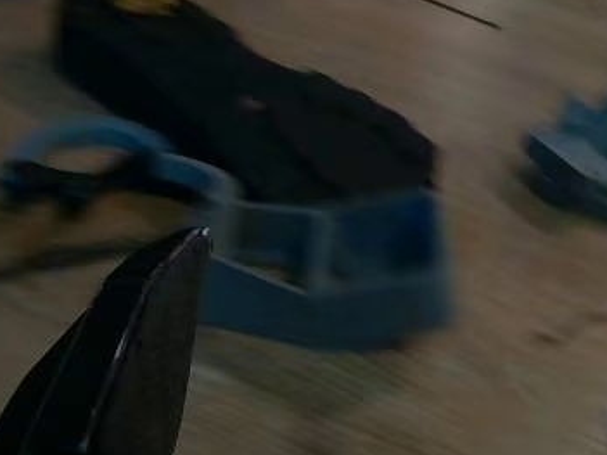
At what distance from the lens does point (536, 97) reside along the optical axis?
0.403 m

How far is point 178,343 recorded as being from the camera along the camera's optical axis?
99mm

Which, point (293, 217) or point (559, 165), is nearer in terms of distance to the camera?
point (293, 217)

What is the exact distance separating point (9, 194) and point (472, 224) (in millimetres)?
181

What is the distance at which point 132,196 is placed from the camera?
27.3 cm

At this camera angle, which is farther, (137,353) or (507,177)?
(507,177)

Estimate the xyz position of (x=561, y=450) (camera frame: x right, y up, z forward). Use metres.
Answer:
(0.076, -0.065, 0.212)

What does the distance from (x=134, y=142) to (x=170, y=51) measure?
55mm

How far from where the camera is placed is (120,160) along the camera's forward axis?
27.5cm

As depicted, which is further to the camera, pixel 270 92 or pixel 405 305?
pixel 270 92

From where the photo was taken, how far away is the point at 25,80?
0.349 m

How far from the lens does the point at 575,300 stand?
10.47 inches

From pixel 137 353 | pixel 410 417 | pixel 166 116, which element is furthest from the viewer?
pixel 166 116

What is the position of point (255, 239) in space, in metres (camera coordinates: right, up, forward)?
(-0.016, -0.003, 0.249)

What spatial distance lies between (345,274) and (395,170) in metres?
0.065

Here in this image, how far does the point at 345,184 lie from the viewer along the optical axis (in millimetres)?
265

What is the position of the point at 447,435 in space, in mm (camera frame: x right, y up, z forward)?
(42, -60, 212)

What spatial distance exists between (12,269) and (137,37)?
13.4 centimetres

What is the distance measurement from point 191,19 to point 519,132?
0.181 metres

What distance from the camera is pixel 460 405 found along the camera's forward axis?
22.1cm

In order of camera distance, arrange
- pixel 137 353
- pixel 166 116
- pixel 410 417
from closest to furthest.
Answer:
pixel 137 353 → pixel 410 417 → pixel 166 116

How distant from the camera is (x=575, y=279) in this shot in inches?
10.86

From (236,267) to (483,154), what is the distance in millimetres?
175
